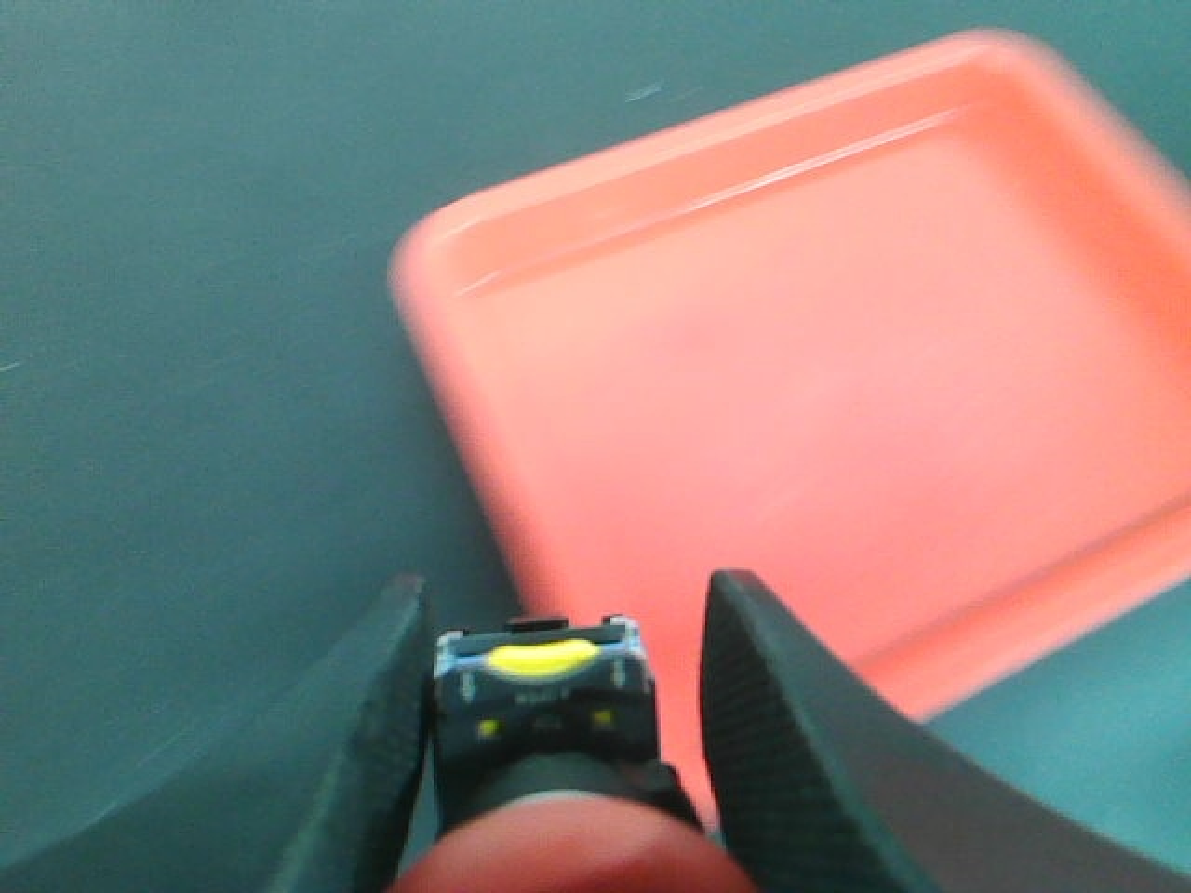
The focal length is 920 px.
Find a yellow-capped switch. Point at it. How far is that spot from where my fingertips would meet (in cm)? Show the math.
Where the fingertips would meet: pixel (578, 633), depth ≈ 12.0 cm
Yellow-capped switch: pixel (551, 659), depth ≈ 11.5 cm
Forward = object depth - fingertip depth = 11.5 - 12.0 = -0.5 cm
Right of the fingertips ≈ -0.3 cm
Down from the fingertips ≈ 0.2 cm
Distance = sqrt(forward^2 + right^2 + down^2) = sqrt((-0.5)^2 + (-0.3)^2 + 0.2^2) = 0.6 cm
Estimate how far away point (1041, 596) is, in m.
0.35
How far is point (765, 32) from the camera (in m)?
0.53
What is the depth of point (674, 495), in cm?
37.8
